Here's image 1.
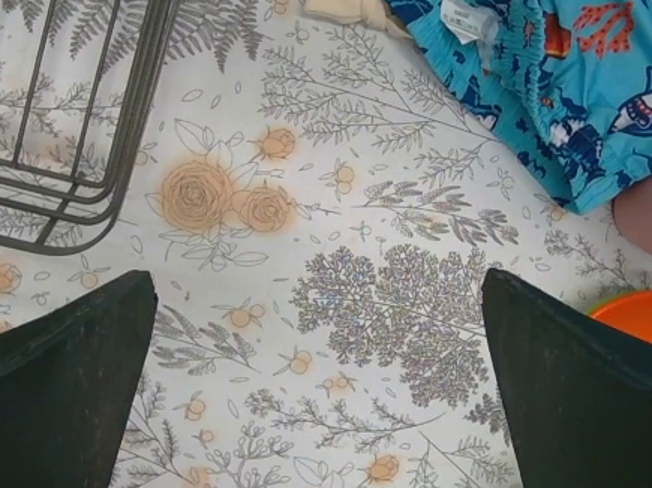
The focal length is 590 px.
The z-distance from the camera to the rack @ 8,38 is 31 centimeters.
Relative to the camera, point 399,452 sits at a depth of 39 centimeters.
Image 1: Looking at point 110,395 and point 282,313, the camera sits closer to point 110,395.
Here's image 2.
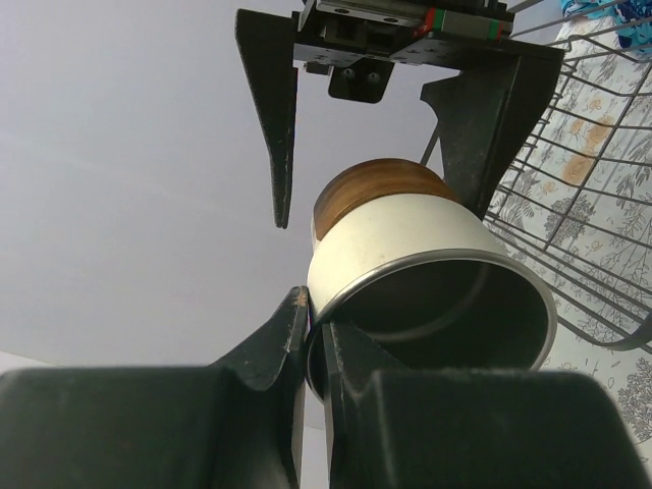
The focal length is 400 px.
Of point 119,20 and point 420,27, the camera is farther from point 119,20.
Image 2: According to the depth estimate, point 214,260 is 67 centimeters from the camera.
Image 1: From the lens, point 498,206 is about 38 centimeters away.
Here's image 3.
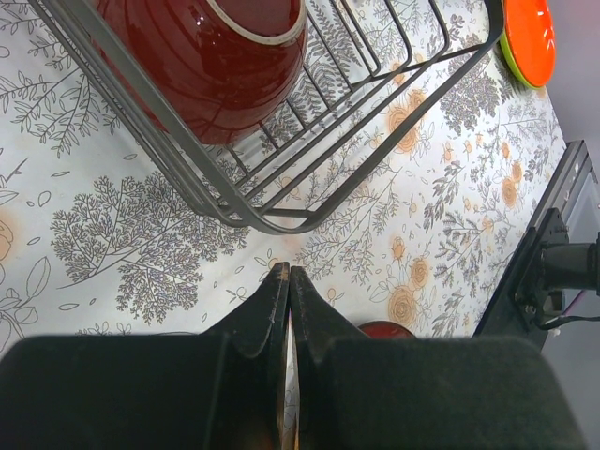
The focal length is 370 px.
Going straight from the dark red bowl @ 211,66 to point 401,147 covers 24 centimeters.
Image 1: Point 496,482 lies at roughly 41 centimeters from the camera.
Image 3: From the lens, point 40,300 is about 18 centimeters away.
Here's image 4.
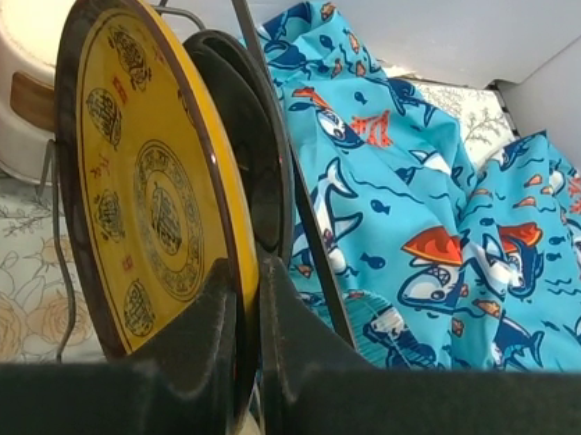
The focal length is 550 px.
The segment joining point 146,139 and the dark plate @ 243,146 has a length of 5 centimeters.
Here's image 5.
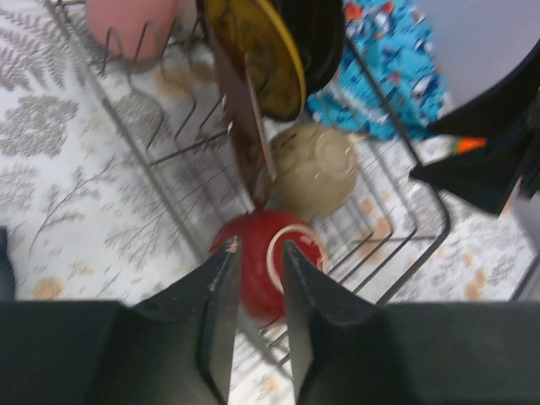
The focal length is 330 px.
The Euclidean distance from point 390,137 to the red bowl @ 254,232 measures 33 centimeters.
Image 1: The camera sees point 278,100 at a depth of 34 centimeters.
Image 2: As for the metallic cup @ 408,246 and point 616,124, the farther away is point 616,124.
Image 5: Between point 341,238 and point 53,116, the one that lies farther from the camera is point 341,238.
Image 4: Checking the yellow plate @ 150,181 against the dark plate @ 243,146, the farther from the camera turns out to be the dark plate.
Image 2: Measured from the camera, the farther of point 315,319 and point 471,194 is point 471,194.
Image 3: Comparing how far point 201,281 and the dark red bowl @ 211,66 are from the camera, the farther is point 201,281.
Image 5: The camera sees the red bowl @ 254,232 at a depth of 27 centimeters.
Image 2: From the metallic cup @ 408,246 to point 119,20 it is 60 centimeters.
